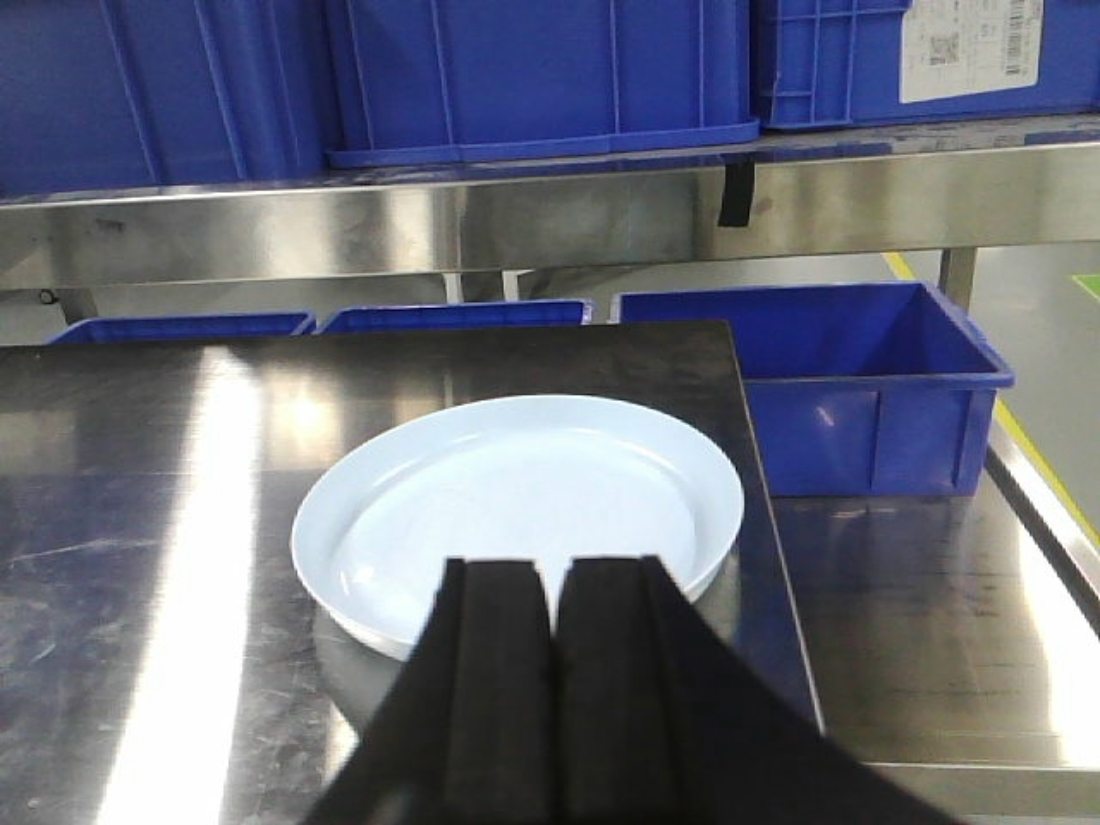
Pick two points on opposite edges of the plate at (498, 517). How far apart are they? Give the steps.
True size ~ 18.3 cm
Opposite edges: (295, 559), (734, 469)
Size in the image = sqrt((734 - 295)**2 + (559 - 469)**2) = 448 px
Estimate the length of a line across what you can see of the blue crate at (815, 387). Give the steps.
True size ~ 29.5 cm
Opposite edges: (815, 286), (815, 494)
Size in the image = 494 - 286 = 208 px
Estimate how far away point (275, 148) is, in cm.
61.9
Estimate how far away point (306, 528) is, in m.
0.356
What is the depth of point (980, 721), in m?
0.764
